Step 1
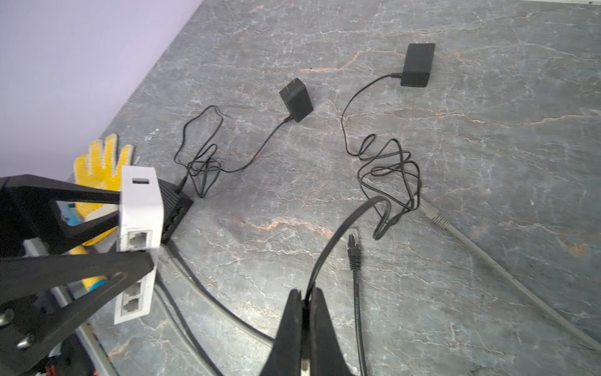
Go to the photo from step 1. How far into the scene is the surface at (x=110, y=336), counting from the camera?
31.0 cm
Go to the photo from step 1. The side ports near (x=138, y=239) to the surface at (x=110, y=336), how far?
29.3 cm
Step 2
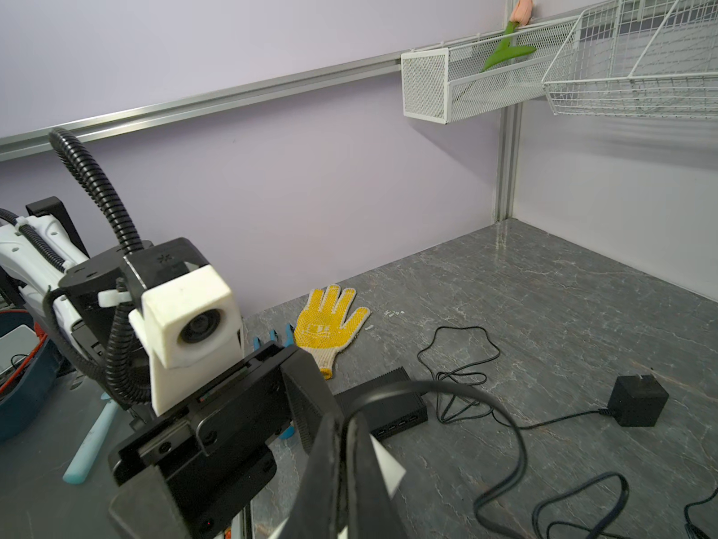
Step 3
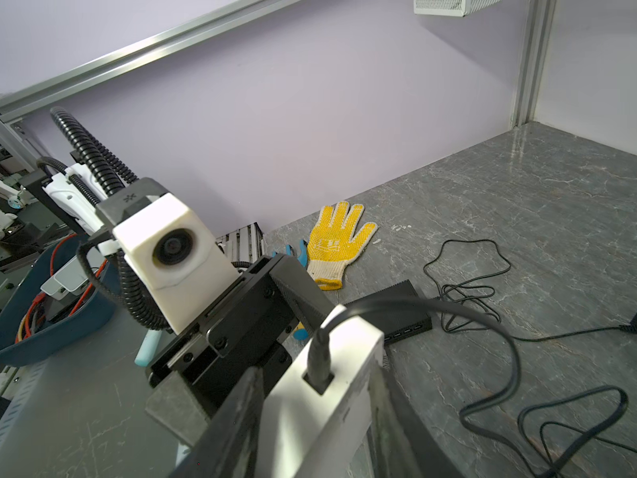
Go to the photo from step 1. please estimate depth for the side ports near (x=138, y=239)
14.7 cm
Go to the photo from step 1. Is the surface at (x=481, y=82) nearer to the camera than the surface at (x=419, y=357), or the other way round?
the surface at (x=419, y=357)
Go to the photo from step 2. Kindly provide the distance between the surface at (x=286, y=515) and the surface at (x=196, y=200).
49.1 cm
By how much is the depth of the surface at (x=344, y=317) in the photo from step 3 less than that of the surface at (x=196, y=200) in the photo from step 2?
44.0 cm
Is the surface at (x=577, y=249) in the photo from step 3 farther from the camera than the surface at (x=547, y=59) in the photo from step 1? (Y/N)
Y
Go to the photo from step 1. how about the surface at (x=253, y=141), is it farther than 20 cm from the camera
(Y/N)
Y
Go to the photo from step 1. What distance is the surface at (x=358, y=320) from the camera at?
22.2 cm
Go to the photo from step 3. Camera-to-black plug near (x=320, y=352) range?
9.4 cm
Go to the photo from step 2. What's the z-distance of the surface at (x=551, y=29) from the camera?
56.7 cm
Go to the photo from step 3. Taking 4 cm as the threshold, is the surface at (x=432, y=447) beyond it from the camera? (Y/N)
Y
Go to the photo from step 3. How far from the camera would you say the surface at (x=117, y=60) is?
42.8 cm
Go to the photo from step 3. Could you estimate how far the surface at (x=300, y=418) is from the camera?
9.4 cm
